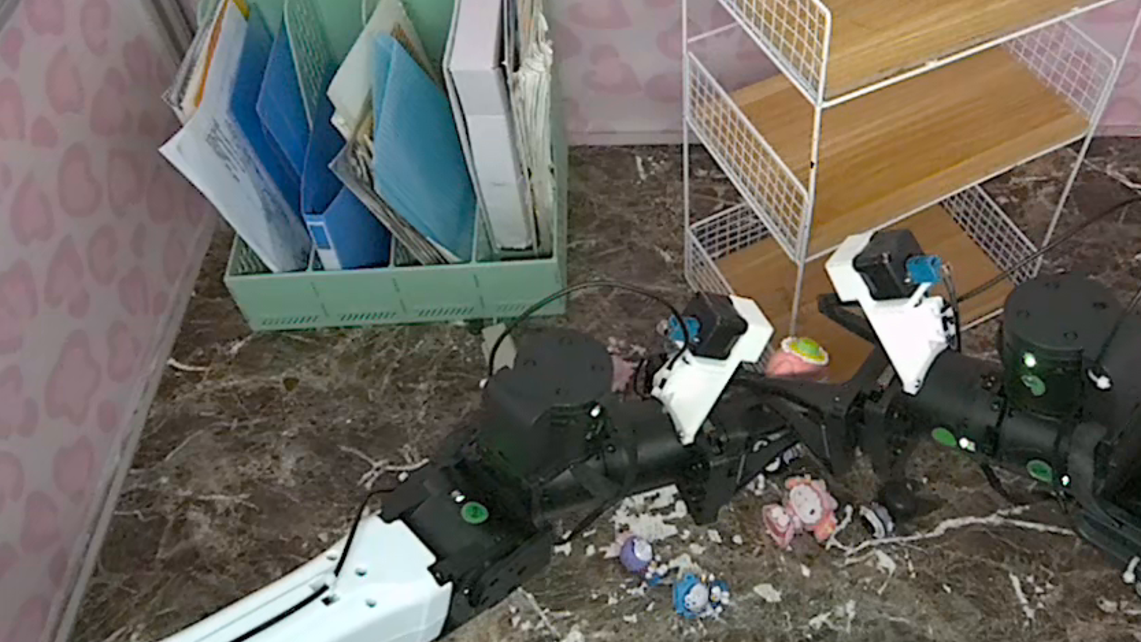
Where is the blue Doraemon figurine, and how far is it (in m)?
(695, 597), 0.860 m
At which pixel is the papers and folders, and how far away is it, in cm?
(407, 156), 95.7 cm
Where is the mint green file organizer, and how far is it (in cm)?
(423, 290), 103.1 cm
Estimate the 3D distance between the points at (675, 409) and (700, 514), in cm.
6.8
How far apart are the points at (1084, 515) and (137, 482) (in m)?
0.838
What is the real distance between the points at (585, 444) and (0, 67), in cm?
65.1
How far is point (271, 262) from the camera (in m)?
1.003
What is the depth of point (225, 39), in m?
0.972
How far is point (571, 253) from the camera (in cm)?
113.2
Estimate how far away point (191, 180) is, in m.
0.903
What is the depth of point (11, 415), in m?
0.892
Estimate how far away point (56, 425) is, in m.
0.947
